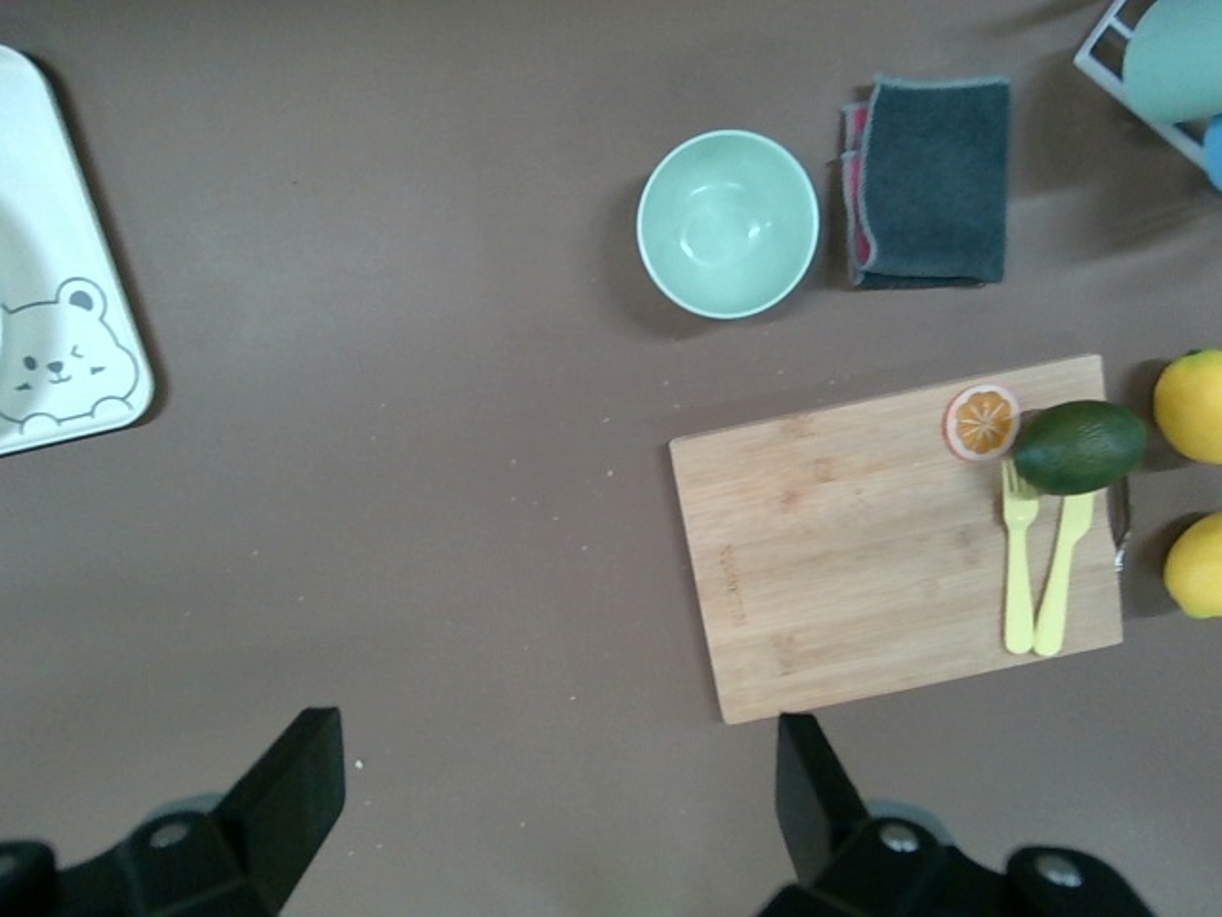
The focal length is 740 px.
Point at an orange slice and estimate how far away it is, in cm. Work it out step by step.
Position in the image: (982, 415)
Endpoints: (981, 384), (981, 459)
Span in the image = 459 - 384 = 75 px
True span: about 5.6 cm
Distance = focal length * true span / span in the image = 740 * 5.6 / 75 = 55.3 cm
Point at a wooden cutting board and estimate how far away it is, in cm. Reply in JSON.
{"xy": [846, 543], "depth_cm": 56.7}
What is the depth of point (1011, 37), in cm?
51.5
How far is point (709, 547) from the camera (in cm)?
56.7
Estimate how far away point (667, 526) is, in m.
0.577
